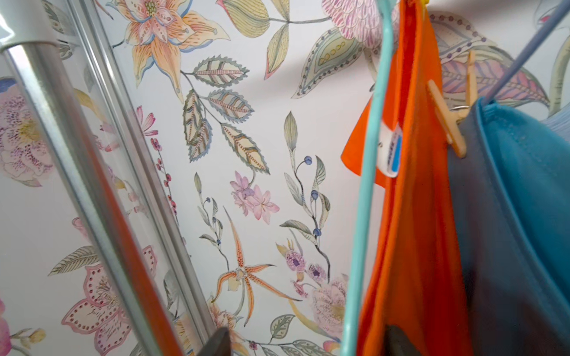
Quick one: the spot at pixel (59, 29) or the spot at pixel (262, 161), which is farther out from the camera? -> the spot at pixel (59, 29)
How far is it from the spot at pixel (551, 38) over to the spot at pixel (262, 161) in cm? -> 33.6 cm
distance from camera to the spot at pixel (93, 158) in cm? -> 14.7 cm
